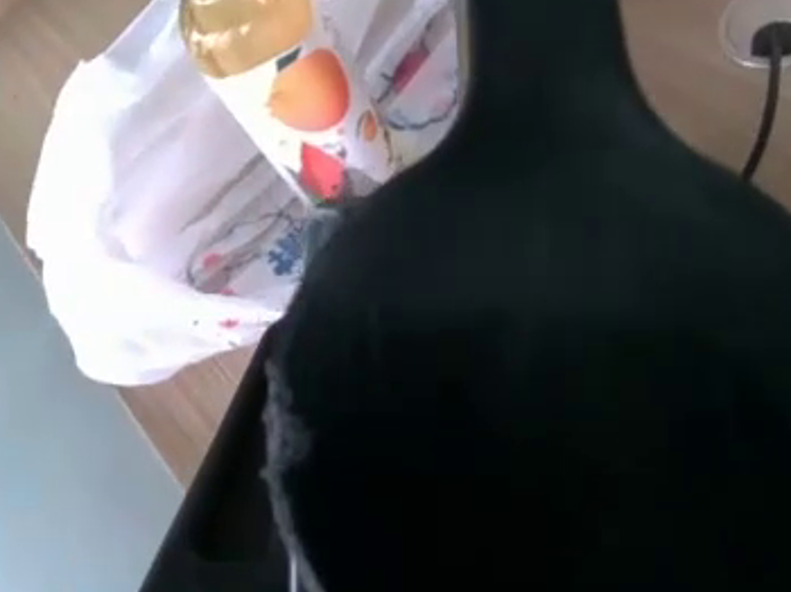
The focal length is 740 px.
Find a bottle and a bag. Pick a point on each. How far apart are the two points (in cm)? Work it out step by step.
Bottle: at (272, 62), depth ≈ 33.2 cm
Bag: at (172, 236), depth ≈ 46.6 cm
Gap across the image ≈ 9.6 cm
Depth gap = 46.6 - 33.2 = 13.4 cm
Straight-line distance = √(gap across the image² + depth gap²) = √(9.6² + 13.4²) = 16.5 cm
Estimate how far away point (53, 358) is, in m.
1.589
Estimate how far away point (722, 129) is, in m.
0.380
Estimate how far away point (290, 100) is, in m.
0.352
